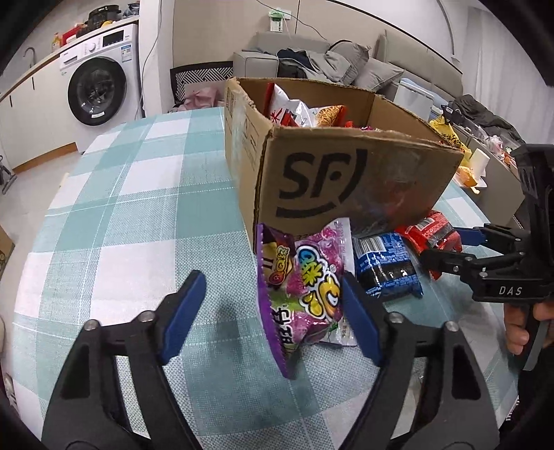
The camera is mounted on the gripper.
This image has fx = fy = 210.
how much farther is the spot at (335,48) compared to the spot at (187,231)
around 136.7 centimeters
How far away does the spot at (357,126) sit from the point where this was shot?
around 31.7 centimeters
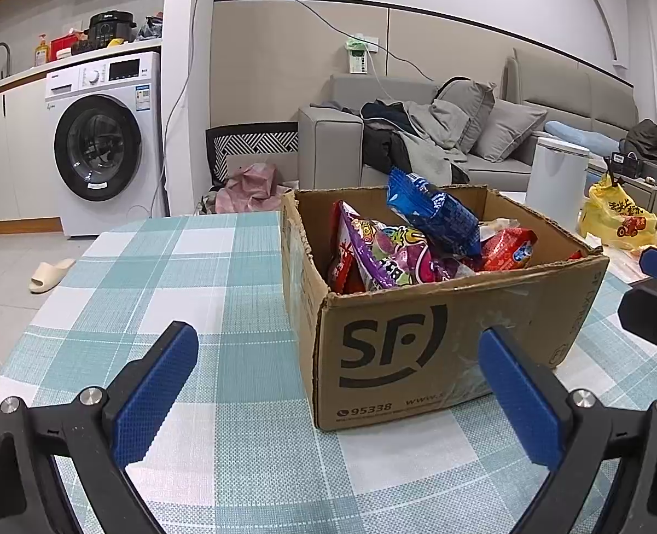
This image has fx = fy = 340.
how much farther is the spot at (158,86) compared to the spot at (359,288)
around 110.8 centimeters
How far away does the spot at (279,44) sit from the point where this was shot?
around 202.9 centimeters
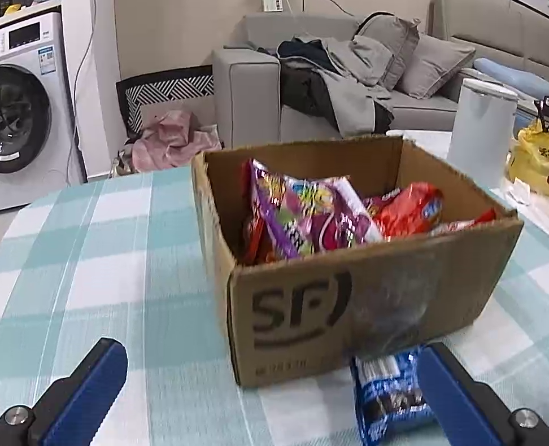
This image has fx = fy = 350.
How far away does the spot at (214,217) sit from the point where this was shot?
around 23.4 centimeters
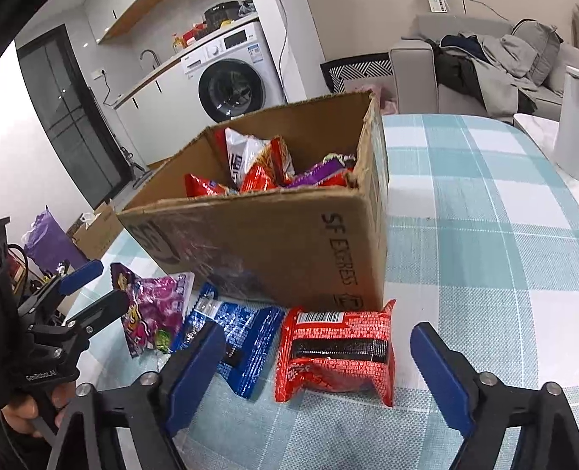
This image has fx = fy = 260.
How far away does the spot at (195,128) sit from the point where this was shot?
around 225.3 centimeters
